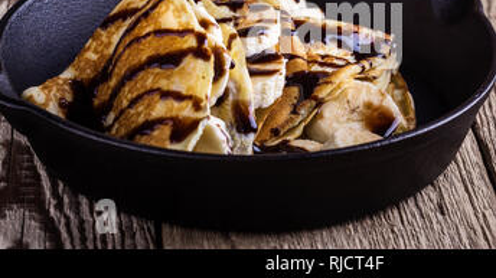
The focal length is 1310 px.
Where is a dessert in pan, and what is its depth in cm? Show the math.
Location: (231, 72)
Edges: (26, 90), (404, 84)
Size in pixels = sqrt((404 - 26)**2 + (90 - 84)**2) = 378 px
True size ~ 15.9 cm
Depth = focal length * true size / size in pixels = 1310 * 15.9 / 378 = 55.1 cm
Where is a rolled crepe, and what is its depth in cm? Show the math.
Location: (149, 72)
Edges: (28, 100), (225, 51)
Size in pixels = sqrt((225 - 28)**2 + (100 - 51)**2) = 203 px
True size ~ 8.3 cm
Depth = focal length * true size / size in pixels = 1310 * 8.3 / 203 = 53.6 cm
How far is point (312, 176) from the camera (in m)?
0.49
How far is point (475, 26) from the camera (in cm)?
60.3
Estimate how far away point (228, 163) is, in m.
0.48
